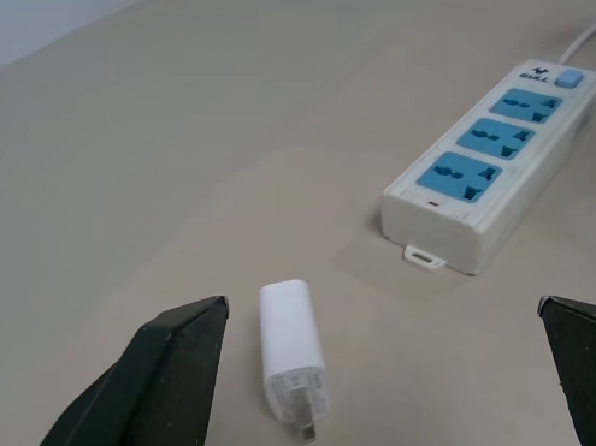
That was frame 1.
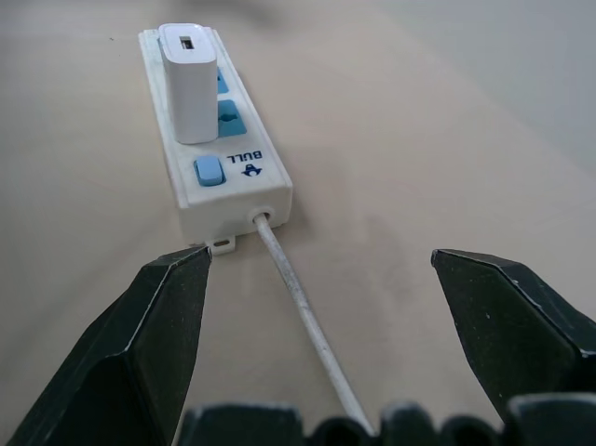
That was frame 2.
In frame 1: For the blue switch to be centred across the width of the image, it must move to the left.
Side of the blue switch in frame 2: left.
